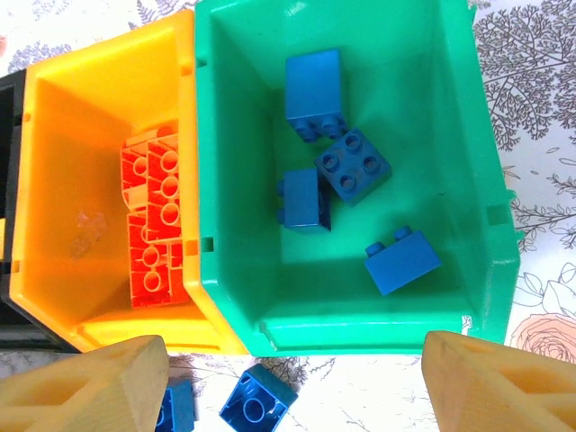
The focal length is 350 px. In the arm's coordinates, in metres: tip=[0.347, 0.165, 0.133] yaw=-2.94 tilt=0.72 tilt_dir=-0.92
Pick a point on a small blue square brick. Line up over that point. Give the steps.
Small blue square brick: at (353, 166)
Going straight down, the gripper lands at: (350, 321)
Gap right in the image ~ 0.001 m
Gap up in the image ~ 0.080 m
Image right, in the arm's axes = (cos(yaw), sin(yaw)) = (cos(-2.94), sin(-2.94)) = (-0.980, -0.200)
Image up, in the arm's axes = (-sin(yaw), cos(yaw)) = (0.200, -0.980)
Move = gap right * image right + gap up * image up = 0.001 * (-0.980, -0.200) + 0.080 * (0.200, -0.980) = (0.015, -0.079) m
Goal = tip + move = (0.347, 0.165) + (0.015, -0.079) = (0.362, 0.086) m
Length of the move = sqrt(0.015**2 + (-0.079)**2) = 0.080 m
Lined up before moving (within 0.02 m)? 0.080 >= 0.02, so no
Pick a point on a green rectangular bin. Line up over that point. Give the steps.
Green rectangular bin: at (297, 294)
Going straight down, the gripper lands at: (350, 321)
Gap right in the image ~ -0.040 m
Gap up in the image ~ 0.011 m
Image right, in the arm's axes = (cos(yaw), sin(yaw)) = (cos(-2.94), sin(-2.94)) = (-0.980, -0.200)
Image up, in the arm's axes = (-sin(yaw), cos(yaw)) = (0.200, -0.980)
Move = gap right * image right + gap up * image up = -0.040 * (-0.980, -0.200) + 0.011 * (0.200, -0.980) = (0.041, -0.003) m
Goal = tip + move = (0.347, 0.165) + (0.041, -0.003) = (0.388, 0.162) m
Length of the move = sqrt(0.041**2 + (-0.003)**2) = 0.041 m
Lined up before moving (within 0.02 m)? 0.041 >= 0.02, so no
